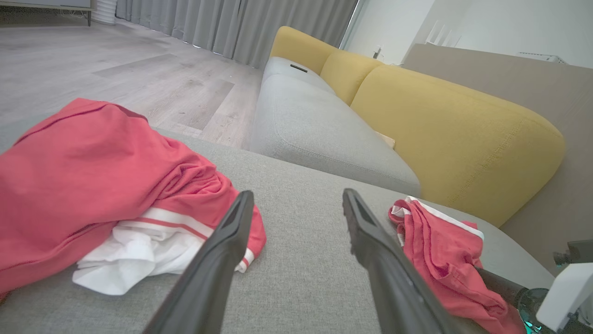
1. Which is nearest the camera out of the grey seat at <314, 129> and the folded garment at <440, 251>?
folded garment
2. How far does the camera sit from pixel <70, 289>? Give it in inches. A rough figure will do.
6
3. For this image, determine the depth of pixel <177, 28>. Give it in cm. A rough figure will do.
301
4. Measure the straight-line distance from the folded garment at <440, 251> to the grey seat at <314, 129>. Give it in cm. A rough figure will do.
52
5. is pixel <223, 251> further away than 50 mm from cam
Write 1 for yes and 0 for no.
1
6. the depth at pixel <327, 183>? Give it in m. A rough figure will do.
0.41
